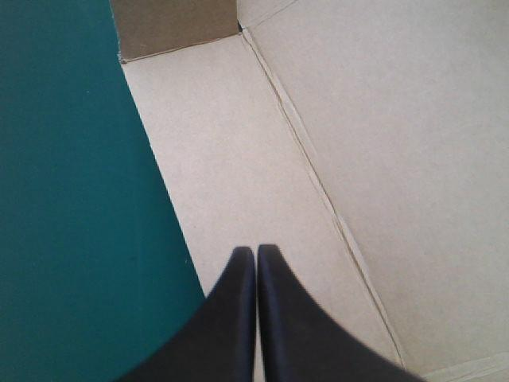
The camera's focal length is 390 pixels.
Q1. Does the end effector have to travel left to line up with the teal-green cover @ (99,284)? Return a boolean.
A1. True

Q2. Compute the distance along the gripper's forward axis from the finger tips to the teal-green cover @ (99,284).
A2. 16.9 cm

